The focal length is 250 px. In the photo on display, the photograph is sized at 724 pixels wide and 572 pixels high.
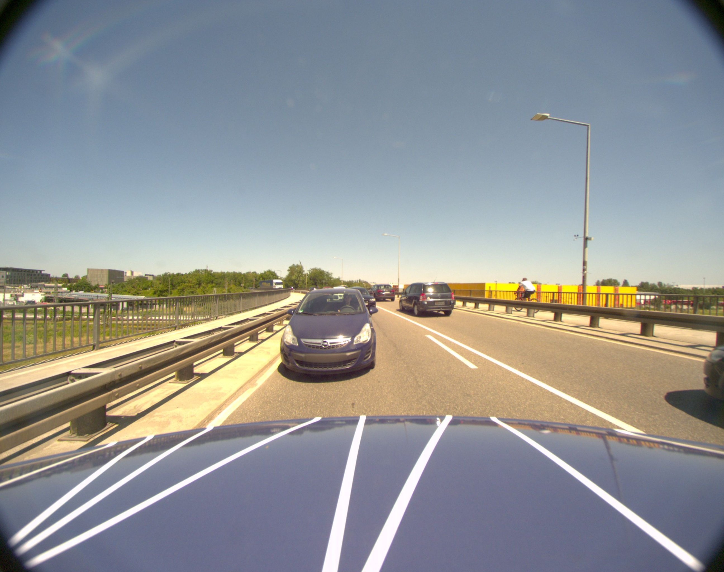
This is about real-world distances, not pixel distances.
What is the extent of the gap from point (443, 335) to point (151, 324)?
27.1 feet

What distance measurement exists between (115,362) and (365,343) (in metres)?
5.01

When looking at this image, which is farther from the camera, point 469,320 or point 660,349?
point 469,320

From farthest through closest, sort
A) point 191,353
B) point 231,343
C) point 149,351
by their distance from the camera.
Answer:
point 149,351 > point 231,343 > point 191,353

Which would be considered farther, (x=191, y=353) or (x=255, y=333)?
(x=255, y=333)

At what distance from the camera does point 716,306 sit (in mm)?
6939

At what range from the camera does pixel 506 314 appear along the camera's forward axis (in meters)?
11.7

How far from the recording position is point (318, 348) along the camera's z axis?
12.8ft

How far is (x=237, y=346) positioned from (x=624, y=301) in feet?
42.6

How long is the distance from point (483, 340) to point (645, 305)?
6.44m

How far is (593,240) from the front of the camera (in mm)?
10958

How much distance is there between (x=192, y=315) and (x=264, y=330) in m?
3.62

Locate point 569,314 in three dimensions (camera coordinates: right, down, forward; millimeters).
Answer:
(6792, 840, 8384)

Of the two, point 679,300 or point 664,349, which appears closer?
point 664,349

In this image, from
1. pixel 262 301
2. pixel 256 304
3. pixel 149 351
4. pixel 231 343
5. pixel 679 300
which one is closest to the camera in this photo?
pixel 231 343

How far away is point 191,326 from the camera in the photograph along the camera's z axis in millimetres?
8210

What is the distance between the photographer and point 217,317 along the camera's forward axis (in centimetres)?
988

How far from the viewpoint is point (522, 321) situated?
10258mm

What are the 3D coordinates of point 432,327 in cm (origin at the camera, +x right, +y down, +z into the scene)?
(263, 148, 965)

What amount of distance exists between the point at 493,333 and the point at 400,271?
28.8m

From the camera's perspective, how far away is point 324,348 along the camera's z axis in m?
3.90

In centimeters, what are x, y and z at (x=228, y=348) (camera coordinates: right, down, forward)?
(-239, 106, 452)

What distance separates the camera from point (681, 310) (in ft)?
26.3
